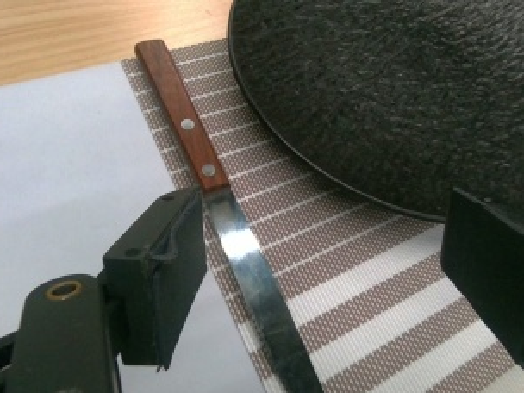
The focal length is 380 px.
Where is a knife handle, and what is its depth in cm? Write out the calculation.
Location: (152, 52)
Edge pixels: (168, 122), (193, 110)
Apparent size = √((193 − 168)² + (122 − 110)²) = 28 px
Physical size ≈ 1.3 cm
Depth = focal length × physical size ÷ apparent size = 380 × 1.3 ÷ 28 = 17.6 cm
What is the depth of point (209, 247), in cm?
16.2
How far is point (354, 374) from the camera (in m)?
0.148
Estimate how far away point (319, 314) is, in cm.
15.7
